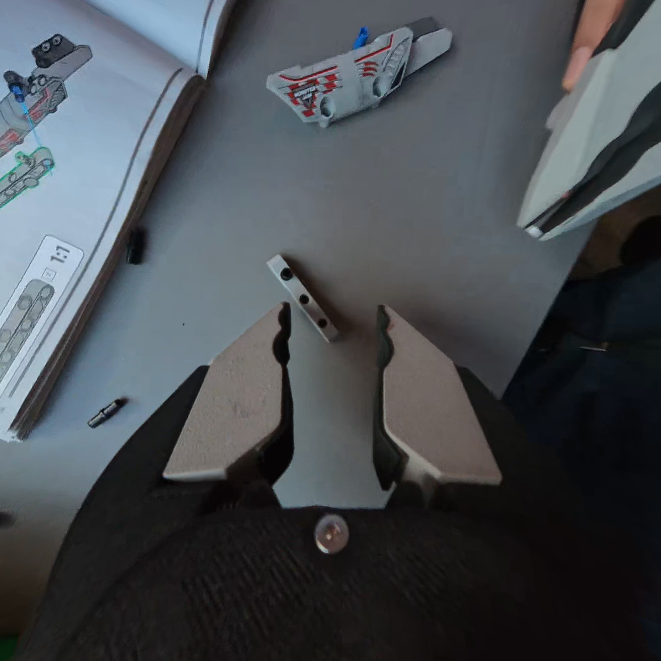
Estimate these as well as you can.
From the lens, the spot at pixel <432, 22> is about 16.7 cm away.
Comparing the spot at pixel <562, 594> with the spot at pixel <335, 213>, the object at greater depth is the spot at pixel <335, 213>.
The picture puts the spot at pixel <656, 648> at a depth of 15.3 cm.
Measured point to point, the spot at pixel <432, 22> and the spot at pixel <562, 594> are 25.3 cm apart.
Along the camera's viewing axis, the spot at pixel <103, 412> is 14.0 cm out.
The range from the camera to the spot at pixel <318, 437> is 16.6 cm.
